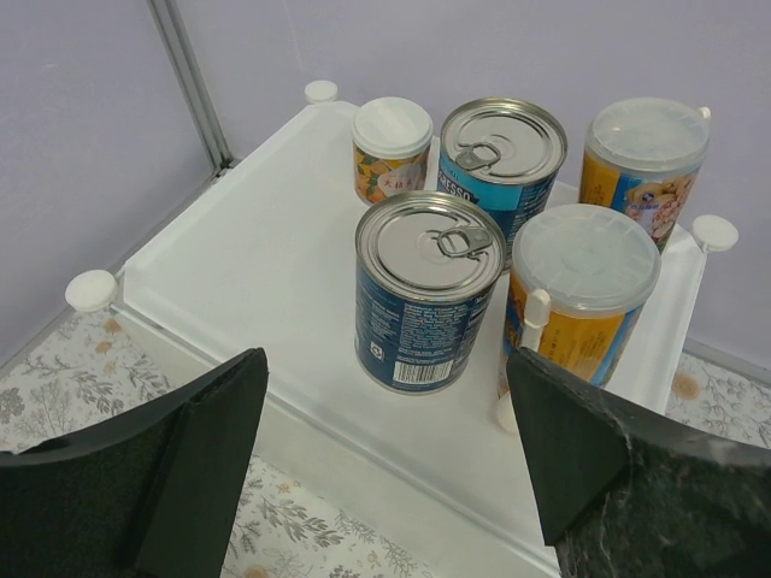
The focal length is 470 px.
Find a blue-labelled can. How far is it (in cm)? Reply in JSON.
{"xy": [428, 295], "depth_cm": 24.7}
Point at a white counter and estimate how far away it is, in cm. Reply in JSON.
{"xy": [259, 259], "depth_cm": 38.7}
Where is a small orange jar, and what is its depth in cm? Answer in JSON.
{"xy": [392, 151], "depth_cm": 36.8}
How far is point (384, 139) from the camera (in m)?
0.371
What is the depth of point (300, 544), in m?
0.538
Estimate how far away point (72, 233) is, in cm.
72.4
